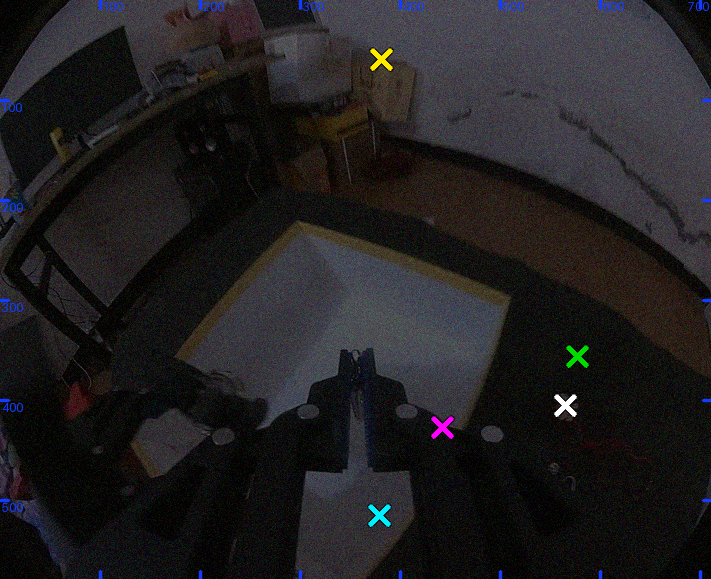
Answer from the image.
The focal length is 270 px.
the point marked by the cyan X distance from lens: 0.201 m
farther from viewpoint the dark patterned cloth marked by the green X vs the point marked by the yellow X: the point marked by the yellow X
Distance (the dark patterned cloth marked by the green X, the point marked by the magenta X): 0.333 m
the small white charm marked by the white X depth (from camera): 0.232 m
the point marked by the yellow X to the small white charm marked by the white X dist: 1.607 m
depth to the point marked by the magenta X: 0.070 m
